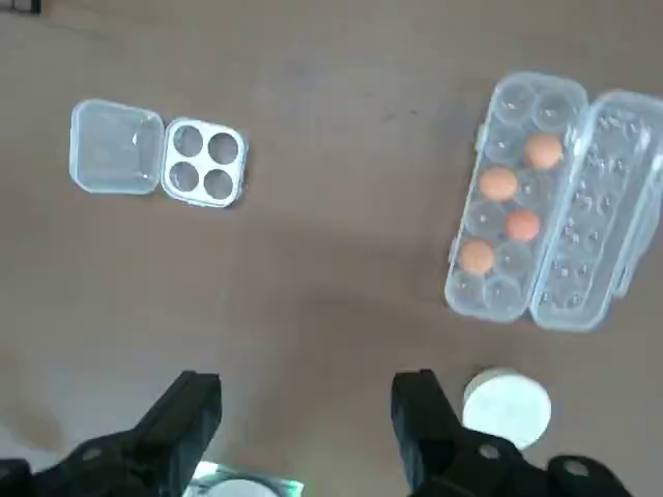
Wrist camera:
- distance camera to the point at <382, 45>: 499 millimeters.
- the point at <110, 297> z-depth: 600 millimeters.
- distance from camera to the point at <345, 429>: 625 millimeters.
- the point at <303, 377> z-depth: 609 millimeters.
